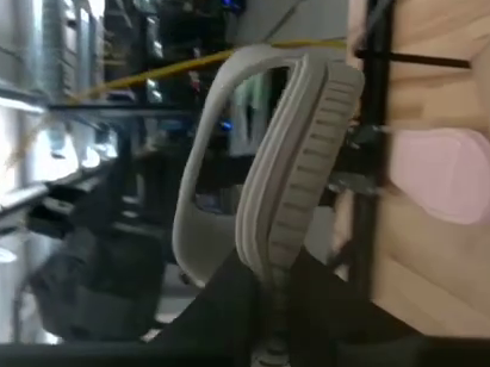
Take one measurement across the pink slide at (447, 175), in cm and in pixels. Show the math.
Real size ≈ 10.2 cm
Opposite edges: (447, 129), (447, 219)
Apparent size = 219 − 129 = 90 px
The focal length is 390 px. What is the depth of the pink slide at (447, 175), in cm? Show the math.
Distance from the camera = focal length × real size / apparent size = 390 × 10.2 / 90 = 44.2 cm
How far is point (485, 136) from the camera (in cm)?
40.6
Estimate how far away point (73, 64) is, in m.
4.526
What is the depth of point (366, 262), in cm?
73.2
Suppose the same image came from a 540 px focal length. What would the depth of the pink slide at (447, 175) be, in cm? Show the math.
Distance from the camera = focal length × real size / apparent size = 540 × 10.2 / 90 = 61.2 cm
